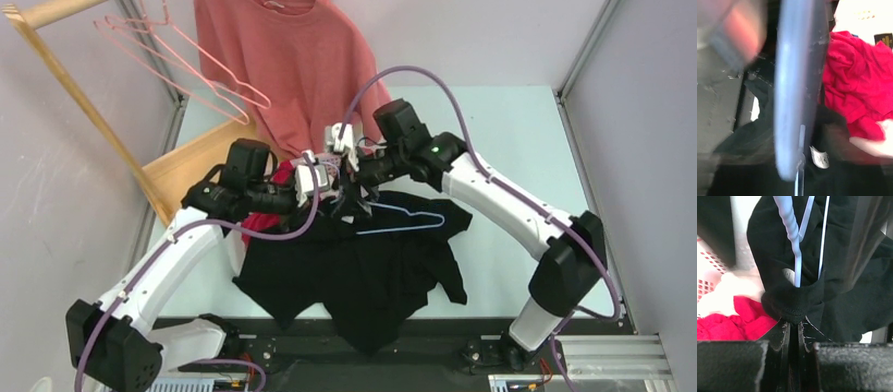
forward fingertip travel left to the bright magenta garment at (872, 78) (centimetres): 16.2
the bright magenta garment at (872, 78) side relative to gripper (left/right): right
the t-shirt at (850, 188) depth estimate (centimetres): 5.9
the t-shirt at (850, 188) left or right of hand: right
